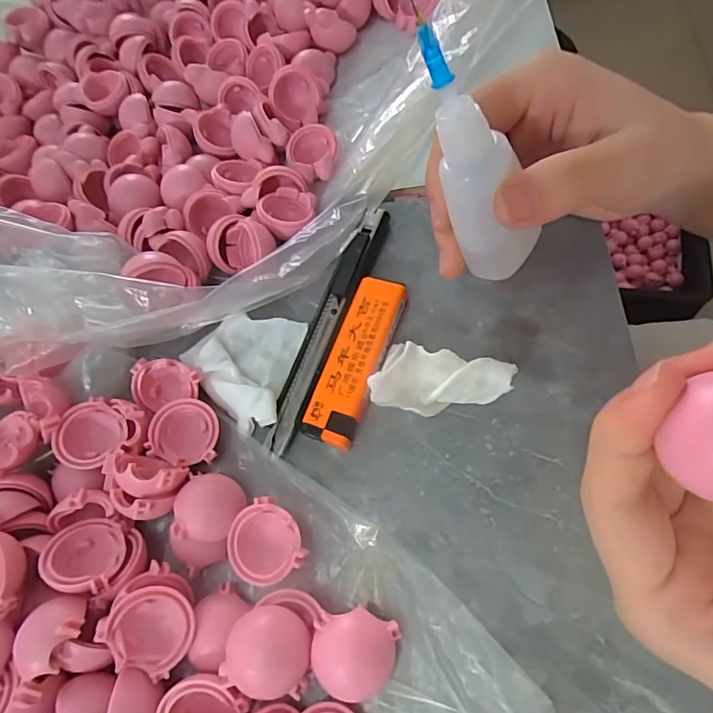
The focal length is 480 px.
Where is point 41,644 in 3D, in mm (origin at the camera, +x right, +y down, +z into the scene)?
(-112, 103, 170)

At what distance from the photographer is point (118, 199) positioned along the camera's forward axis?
26.6cm

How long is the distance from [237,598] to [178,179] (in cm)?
21.3

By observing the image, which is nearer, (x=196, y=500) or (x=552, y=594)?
(x=552, y=594)

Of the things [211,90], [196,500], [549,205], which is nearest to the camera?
[549,205]

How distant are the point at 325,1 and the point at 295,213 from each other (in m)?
0.15

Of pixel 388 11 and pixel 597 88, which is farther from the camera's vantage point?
pixel 388 11

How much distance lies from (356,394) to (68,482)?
0.14 meters

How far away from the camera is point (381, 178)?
25.1cm

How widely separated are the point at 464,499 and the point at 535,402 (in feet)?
0.17

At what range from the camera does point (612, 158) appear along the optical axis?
16.2cm

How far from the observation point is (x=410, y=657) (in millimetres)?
171

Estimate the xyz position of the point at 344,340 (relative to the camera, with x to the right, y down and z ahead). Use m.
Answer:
(-0.005, -0.007, 0.218)

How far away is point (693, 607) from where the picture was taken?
121 mm

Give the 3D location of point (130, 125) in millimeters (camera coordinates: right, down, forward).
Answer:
(-139, -141, 293)

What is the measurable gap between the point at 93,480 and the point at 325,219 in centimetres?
16.0

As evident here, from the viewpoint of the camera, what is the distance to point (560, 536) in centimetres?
18.1

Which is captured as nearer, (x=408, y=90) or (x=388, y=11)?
(x=408, y=90)

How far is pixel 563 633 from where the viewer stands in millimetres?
169

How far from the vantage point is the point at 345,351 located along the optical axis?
216 mm

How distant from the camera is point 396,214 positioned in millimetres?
257

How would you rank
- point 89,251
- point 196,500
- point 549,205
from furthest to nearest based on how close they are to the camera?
point 89,251
point 196,500
point 549,205

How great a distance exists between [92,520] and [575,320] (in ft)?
0.74
